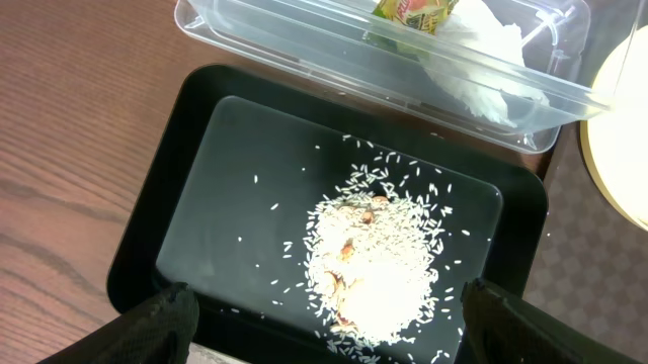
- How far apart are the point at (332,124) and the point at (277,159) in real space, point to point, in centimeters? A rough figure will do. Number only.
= 5
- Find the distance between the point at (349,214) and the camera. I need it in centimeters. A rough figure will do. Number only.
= 26
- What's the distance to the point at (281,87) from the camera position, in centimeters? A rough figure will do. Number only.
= 24
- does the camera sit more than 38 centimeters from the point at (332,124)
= nope
